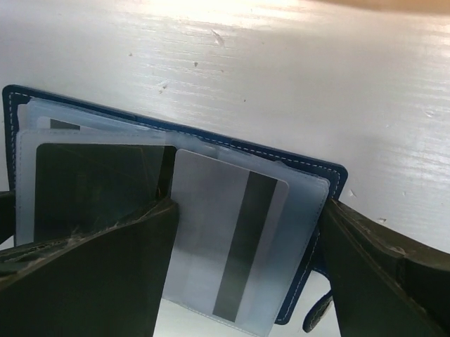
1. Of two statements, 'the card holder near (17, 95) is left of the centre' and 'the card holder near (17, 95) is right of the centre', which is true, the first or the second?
the first
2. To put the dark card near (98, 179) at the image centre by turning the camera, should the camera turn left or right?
left
